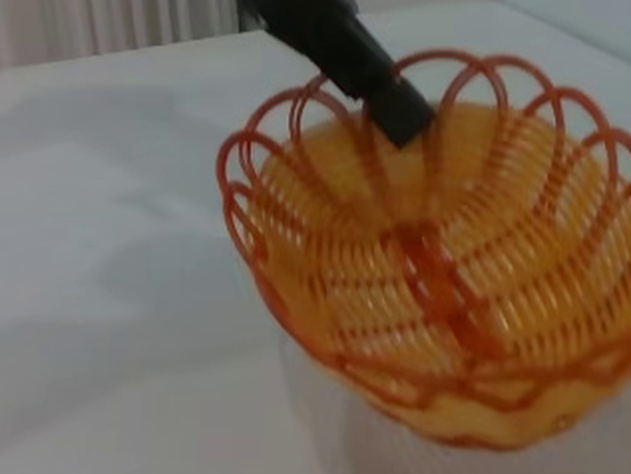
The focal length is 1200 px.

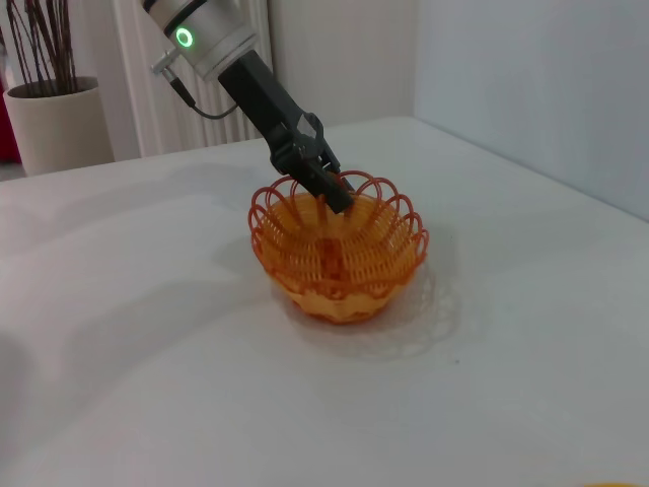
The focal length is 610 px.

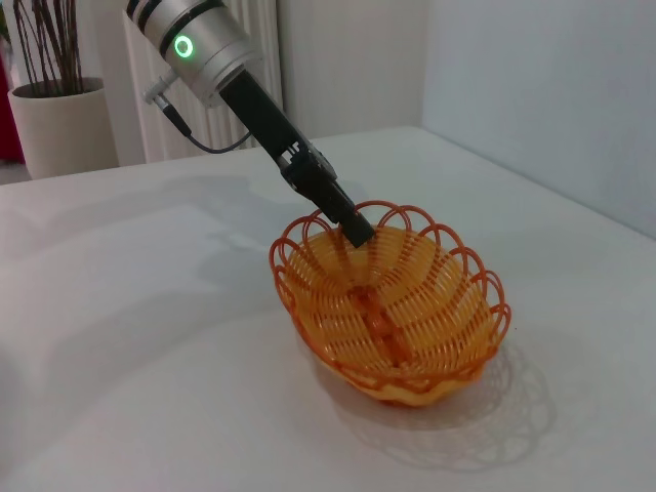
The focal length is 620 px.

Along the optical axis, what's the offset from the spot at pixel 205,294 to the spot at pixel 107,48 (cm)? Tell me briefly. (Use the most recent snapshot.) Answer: 129.4 centimetres more distance.
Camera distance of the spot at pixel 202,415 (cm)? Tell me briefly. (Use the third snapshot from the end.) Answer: The spot at pixel 202,415 sits about 41.7 centimetres away.
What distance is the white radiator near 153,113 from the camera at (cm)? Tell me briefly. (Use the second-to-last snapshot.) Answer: I'd estimate 175.7 centimetres.
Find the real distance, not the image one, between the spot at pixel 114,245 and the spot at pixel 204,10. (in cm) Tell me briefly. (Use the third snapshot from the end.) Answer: Close to 139.7 centimetres.
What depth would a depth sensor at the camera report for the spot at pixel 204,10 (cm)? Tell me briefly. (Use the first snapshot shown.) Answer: The spot at pixel 204,10 sits about 188.3 centimetres away.
